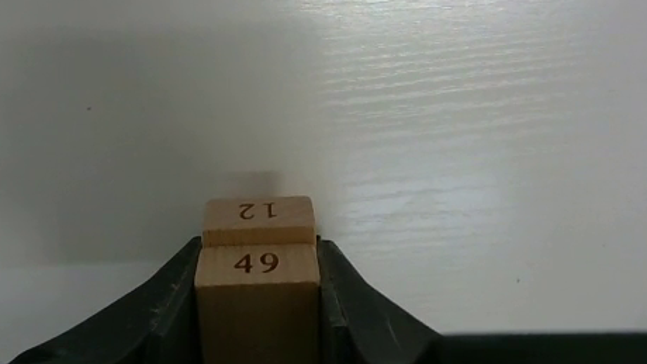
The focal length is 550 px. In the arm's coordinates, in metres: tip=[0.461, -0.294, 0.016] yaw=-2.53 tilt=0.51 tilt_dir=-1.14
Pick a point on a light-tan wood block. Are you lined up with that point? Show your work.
Light-tan wood block: at (277, 221)
Spot straight below the gripper: (263, 249)
Gap right in the image ≈ 0.002 m
Gap up in the image ≈ 0.019 m
Image right, in the arm's axes = (cos(yaw), sin(yaw)) = (cos(-2.53), sin(-2.53)) = (-0.819, -0.574)
Image up, in the arm's axes = (-sin(yaw), cos(yaw)) = (0.574, -0.819)
Move = gap right · image right + gap up · image up = 0.002 · (-0.819, -0.574) + 0.019 · (0.574, -0.819) = (0.009, -0.017) m
New position = tip + move = (0.461, -0.294) + (0.009, -0.017) = (0.470, -0.311) m
Length of the move = √(0.009² + (-0.017)²) = 0.019 m
Lined up (within 0.02 m)? 0.019 < 0.02, so yes
